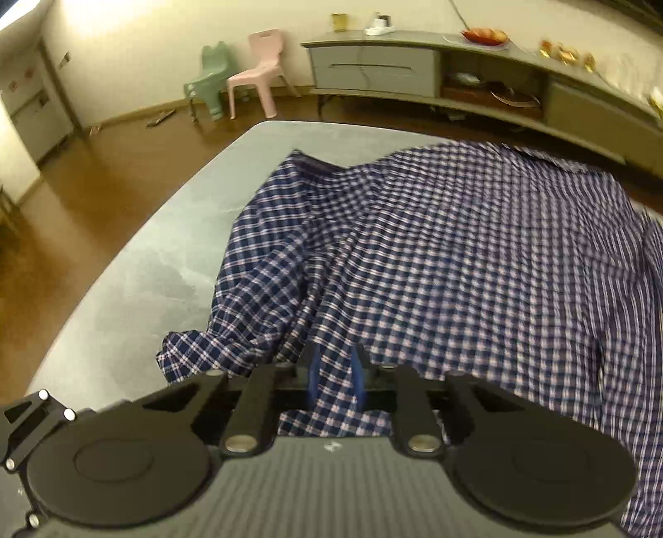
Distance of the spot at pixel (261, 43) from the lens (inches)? 62 inches
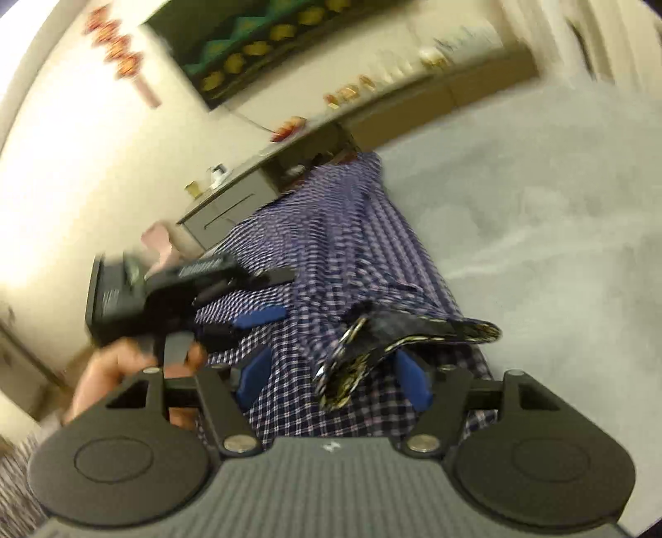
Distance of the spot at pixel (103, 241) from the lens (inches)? 83 inches
